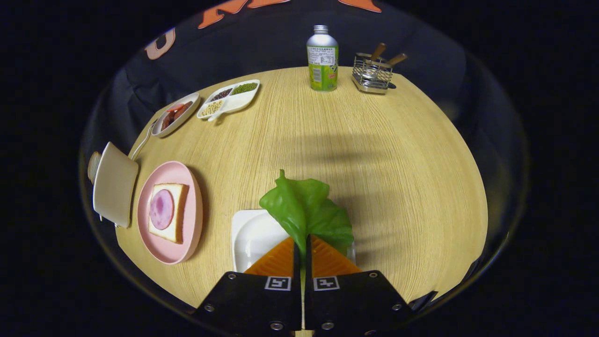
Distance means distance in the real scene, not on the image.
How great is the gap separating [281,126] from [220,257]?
255 mm

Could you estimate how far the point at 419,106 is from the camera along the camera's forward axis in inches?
10.21

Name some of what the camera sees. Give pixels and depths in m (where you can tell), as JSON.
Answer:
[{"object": "bread slice", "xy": [94, 166]}, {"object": "white square tray", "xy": [250, 234], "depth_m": 0.164}, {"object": "green bottle", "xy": [322, 61], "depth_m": 0.211}, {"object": "green lettuce leaf", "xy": [307, 210]}, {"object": "beige toaster", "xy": [115, 185]}, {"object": "pink plate", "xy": [179, 252]}]

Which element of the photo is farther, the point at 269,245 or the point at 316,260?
the point at 269,245

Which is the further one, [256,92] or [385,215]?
[256,92]

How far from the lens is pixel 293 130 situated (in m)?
0.242

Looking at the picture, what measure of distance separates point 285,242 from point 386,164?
17.8 cm

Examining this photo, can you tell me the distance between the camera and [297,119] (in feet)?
0.837

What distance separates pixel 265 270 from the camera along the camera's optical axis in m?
0.080

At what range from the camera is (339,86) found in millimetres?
302

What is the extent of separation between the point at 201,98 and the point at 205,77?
10.11 inches

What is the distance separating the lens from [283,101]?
0.939 ft

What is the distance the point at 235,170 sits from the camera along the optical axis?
219mm

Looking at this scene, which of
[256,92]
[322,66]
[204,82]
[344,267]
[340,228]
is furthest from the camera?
[204,82]

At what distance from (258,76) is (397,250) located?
58.3 cm

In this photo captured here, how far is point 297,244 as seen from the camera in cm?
12.1

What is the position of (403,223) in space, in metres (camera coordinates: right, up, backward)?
(0.130, -0.073, -0.160)

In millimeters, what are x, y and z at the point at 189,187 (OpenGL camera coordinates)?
(-185, -24, -198)
